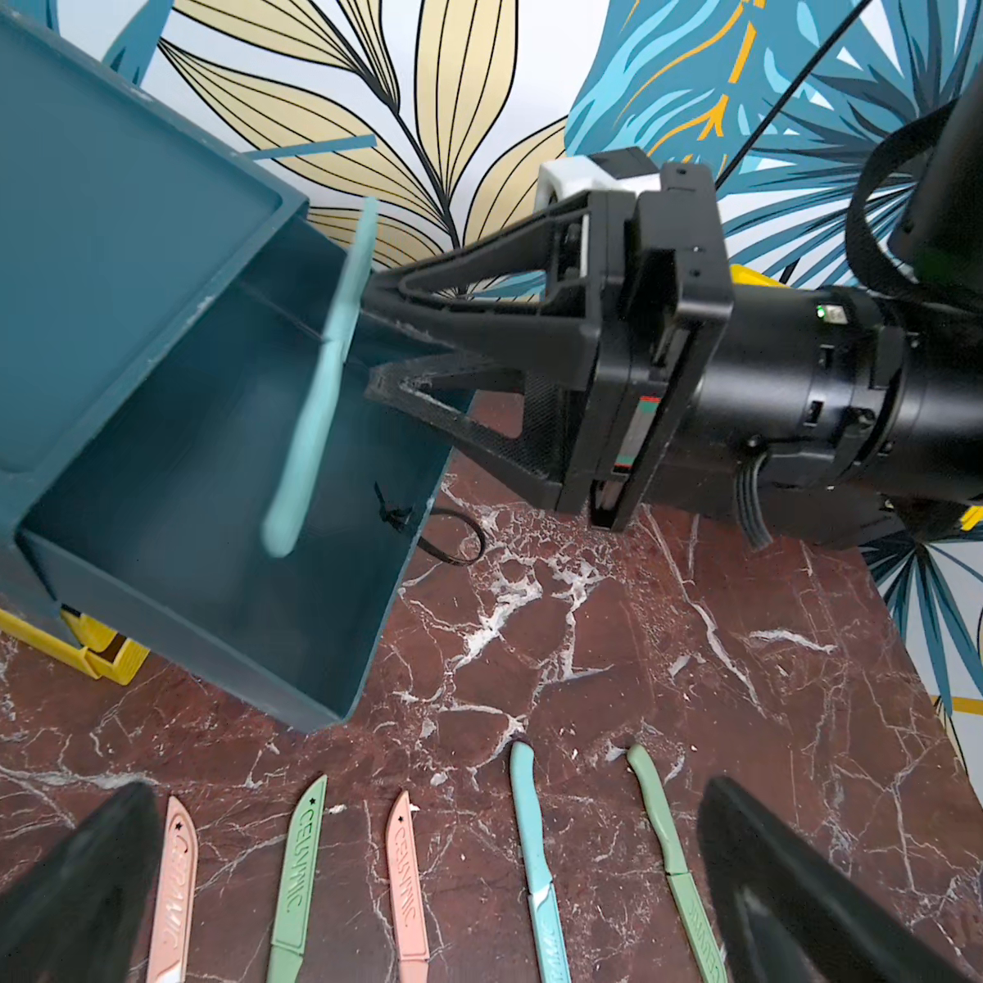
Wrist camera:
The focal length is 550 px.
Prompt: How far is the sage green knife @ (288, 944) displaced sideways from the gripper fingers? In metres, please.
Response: 0.078 metres left

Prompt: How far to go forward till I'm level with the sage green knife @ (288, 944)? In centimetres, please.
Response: 10.8 centimetres

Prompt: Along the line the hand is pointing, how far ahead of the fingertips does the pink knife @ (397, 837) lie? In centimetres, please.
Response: 16.2 centimetres

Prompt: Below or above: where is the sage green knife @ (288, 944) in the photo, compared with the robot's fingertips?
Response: below

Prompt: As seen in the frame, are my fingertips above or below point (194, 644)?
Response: below

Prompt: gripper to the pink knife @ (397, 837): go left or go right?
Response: left

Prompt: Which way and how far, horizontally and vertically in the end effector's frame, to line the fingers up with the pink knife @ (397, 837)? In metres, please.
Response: 0.018 metres left; 0.263 metres down

